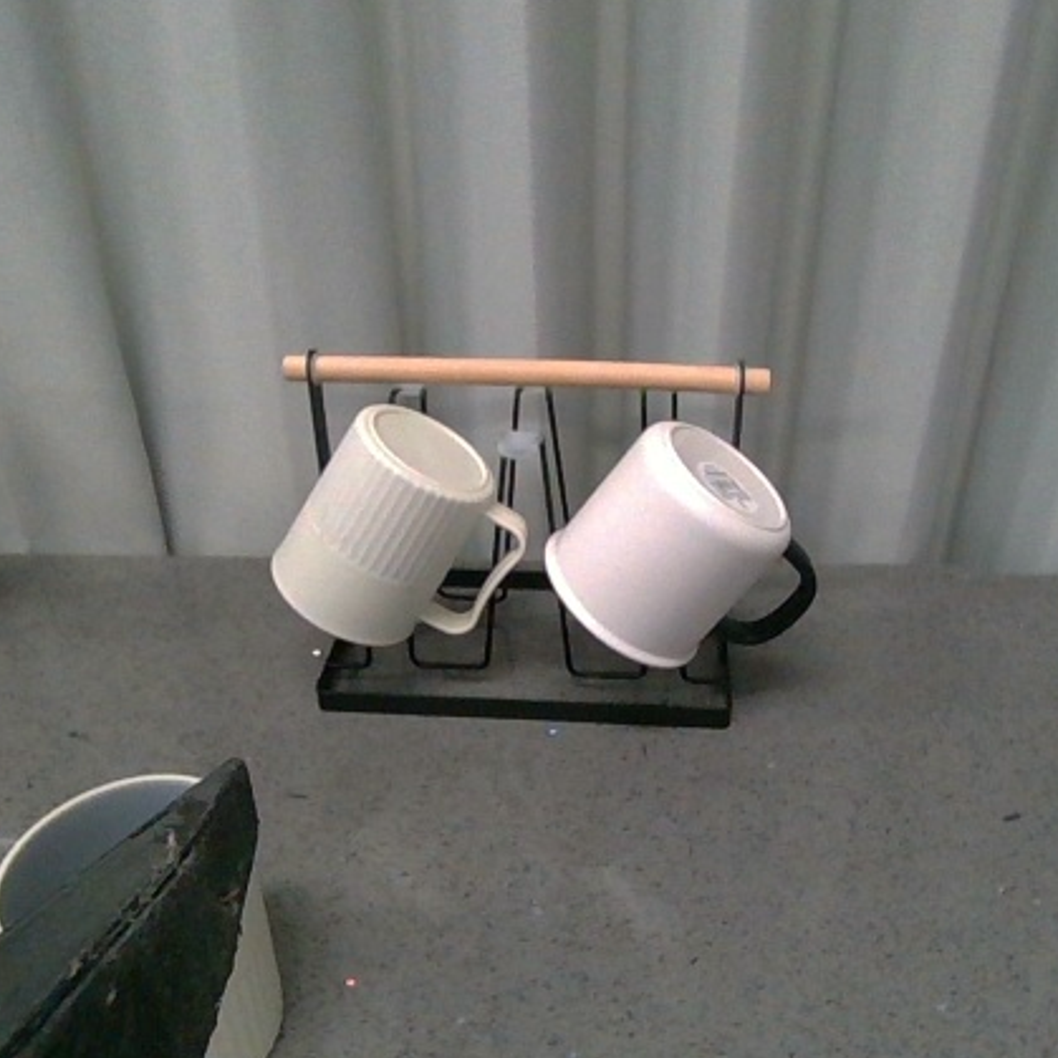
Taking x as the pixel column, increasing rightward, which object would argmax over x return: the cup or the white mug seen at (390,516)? the cup
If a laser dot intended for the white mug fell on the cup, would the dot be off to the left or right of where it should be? right
